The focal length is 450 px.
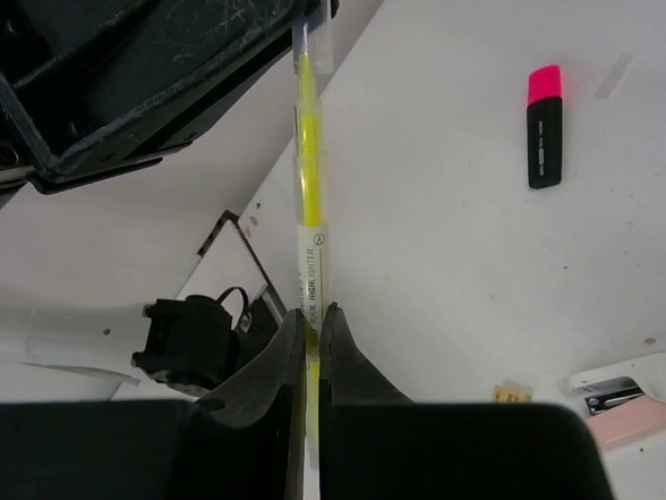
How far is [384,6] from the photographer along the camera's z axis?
2.041 feet

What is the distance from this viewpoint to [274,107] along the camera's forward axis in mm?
677

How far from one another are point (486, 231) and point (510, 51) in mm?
184

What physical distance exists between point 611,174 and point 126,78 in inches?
12.37

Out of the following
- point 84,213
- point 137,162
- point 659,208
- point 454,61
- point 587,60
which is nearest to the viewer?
point 137,162

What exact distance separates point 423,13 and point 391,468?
60.9cm

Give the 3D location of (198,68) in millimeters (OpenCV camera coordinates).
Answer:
(-33, -45, 111)

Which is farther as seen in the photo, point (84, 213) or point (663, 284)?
point (84, 213)

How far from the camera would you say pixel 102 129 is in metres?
0.118

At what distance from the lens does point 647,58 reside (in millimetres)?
322

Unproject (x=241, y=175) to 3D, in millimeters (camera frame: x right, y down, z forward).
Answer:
(-145, -118, 713)

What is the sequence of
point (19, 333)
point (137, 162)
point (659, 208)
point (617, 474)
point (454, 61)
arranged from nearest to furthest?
point (137, 162), point (617, 474), point (659, 208), point (19, 333), point (454, 61)

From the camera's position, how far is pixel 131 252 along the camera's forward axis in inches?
27.68

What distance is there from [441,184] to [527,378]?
19.6cm

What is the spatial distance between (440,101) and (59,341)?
1.409ft

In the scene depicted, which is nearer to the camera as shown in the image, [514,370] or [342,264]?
[514,370]

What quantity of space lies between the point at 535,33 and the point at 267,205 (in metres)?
0.397

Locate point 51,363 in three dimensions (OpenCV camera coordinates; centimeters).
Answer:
(-25.2, 10.1, 39.5)

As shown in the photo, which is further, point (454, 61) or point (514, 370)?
point (454, 61)

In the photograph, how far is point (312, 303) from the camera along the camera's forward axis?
0.138 meters

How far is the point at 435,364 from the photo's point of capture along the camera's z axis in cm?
35.5

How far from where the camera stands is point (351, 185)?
1.723 ft

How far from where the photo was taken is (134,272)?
2.374 feet
